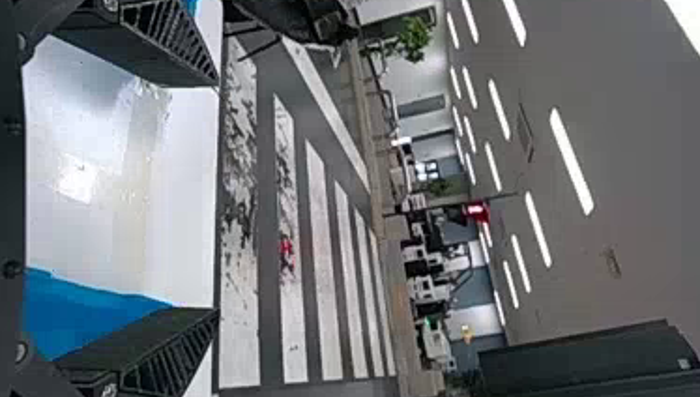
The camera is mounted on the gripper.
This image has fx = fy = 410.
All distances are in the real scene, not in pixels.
- d(the point at x=556, y=233, the point at x=32, y=85): 6.15 meters.
- d(the point at x=611, y=313, the point at x=438, y=109): 7.00 meters.
- d(the point at x=371, y=240, the point at x=663, y=113): 4.53 meters.
- the point at x=611, y=313 camera range: 4.23 meters.
